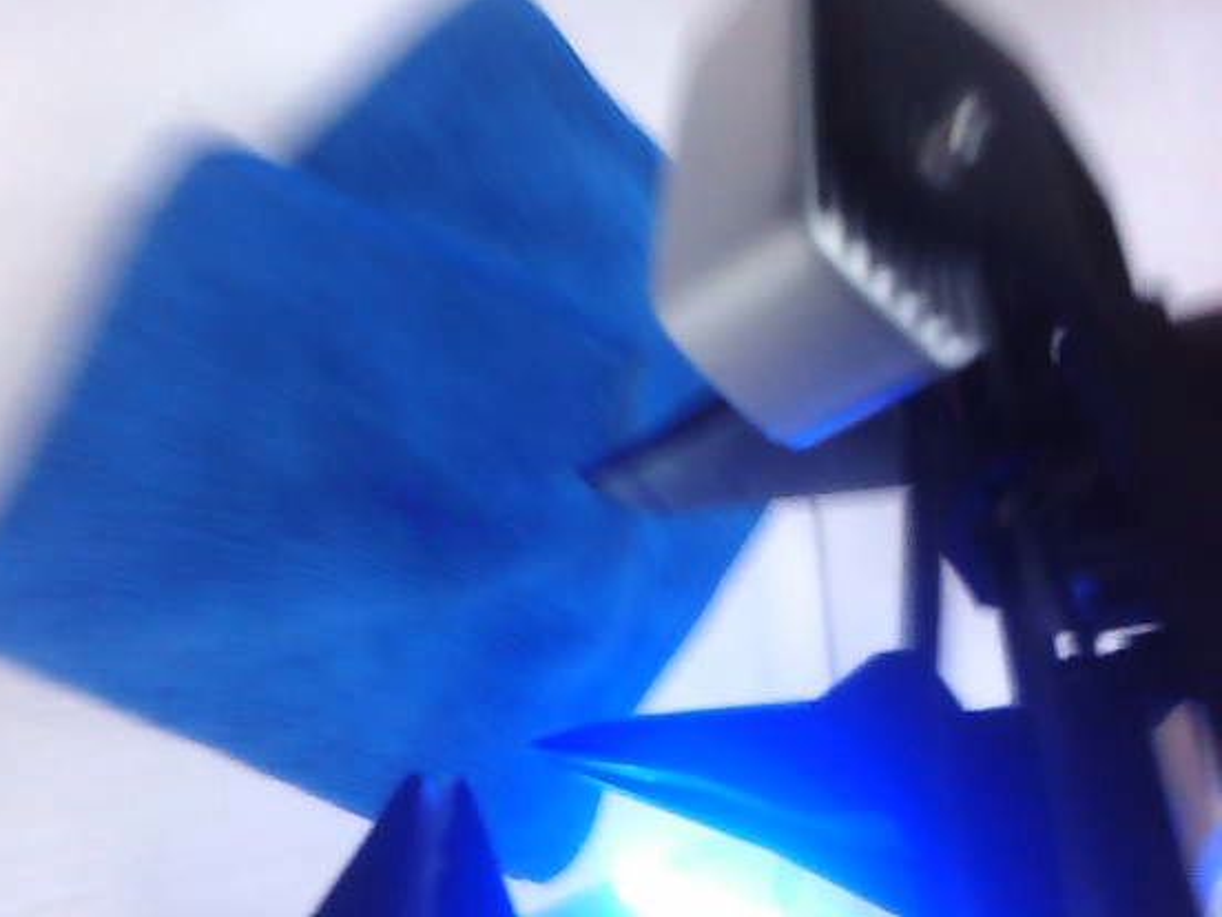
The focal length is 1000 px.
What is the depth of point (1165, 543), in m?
0.125
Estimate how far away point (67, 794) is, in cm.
20.7
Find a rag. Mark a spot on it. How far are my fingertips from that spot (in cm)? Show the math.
Where the fingertips would meet: pixel (434, 791), depth ~ 9.5 cm
Rag: pixel (317, 521), depth ~ 21.9 cm
Forward = object depth - fingertip depth = 21.9 - 9.5 = 12.4 cm
Right of the fingertips ~ -3.8 cm
Down from the fingertips ~ -0.9 cm
Straight-line distance = sqrt(forward**2 + right**2 + down**2) = sqrt(12.4**2 + (-3.8)**2 + (-0.9)**2) = 13.0 cm
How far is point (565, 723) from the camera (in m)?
0.256
